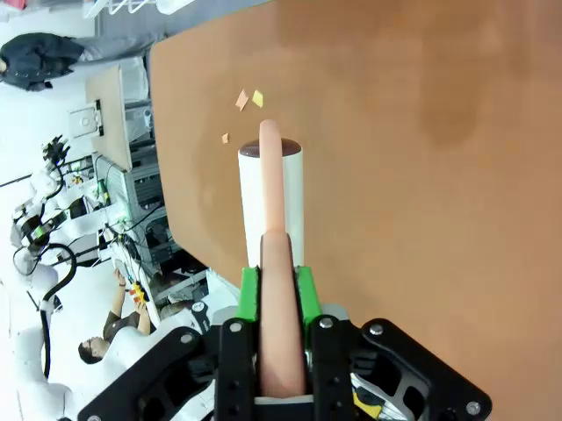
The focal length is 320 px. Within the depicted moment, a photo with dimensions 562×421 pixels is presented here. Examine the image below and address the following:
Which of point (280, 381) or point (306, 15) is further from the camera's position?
point (306, 15)

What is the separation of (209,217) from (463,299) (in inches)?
23.23

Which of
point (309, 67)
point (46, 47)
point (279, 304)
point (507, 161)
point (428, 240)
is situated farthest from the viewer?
point (46, 47)

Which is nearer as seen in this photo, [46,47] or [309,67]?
[309,67]

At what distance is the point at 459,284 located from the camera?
0.341 meters

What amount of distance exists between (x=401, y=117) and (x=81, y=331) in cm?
366.9

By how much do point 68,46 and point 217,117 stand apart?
7.384ft

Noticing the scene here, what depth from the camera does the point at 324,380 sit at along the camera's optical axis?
0.090 metres

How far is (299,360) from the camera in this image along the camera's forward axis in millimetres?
109

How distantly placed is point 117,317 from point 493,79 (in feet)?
9.868

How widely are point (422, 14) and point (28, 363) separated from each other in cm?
113.1

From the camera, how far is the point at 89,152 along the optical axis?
2752mm

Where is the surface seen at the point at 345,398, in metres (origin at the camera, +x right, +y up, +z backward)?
(0.019, -0.054, -0.082)

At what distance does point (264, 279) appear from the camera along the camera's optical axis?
14.8 cm

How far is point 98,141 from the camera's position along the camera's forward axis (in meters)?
2.107

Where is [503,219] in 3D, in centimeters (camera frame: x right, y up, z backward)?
(23.8, -0.4, -28.3)

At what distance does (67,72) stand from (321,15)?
2.609 m

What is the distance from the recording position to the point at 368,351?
4.14 inches

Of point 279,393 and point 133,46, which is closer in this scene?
point 279,393

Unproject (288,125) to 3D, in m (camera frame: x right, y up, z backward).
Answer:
(0.011, 0.141, -0.484)

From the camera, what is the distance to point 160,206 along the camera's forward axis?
1.932m

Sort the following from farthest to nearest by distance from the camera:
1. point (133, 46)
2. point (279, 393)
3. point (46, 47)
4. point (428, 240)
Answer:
1. point (133, 46)
2. point (46, 47)
3. point (428, 240)
4. point (279, 393)

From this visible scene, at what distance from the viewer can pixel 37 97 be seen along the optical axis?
7.201 feet
